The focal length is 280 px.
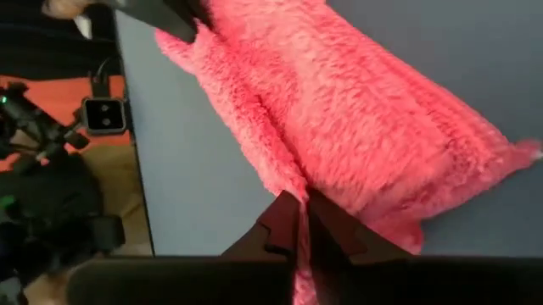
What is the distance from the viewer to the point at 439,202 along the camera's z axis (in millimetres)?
92

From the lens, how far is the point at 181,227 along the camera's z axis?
254 millimetres

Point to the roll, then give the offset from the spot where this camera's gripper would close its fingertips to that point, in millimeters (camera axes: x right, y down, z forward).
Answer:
(284, 169), offset (-6, -12, -4)

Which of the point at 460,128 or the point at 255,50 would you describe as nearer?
the point at 460,128

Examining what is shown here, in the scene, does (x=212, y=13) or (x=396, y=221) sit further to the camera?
(x=212, y=13)

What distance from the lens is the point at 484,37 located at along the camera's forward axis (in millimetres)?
76

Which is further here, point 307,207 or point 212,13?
point 212,13

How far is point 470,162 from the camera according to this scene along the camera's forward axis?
8.3 cm

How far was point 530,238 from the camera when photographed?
0.077 m

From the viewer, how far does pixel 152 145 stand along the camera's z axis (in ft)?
0.948

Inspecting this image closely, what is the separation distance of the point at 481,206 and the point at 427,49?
0.053 meters

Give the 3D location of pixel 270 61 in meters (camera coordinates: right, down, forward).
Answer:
(-0.001, -0.043, 0.127)

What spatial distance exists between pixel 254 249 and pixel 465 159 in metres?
0.070

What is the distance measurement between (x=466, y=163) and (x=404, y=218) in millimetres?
27

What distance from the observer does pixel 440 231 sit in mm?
96

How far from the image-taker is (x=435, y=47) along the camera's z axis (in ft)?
0.281

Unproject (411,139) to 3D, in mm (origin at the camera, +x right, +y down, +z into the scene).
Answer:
(47, -5, 91)
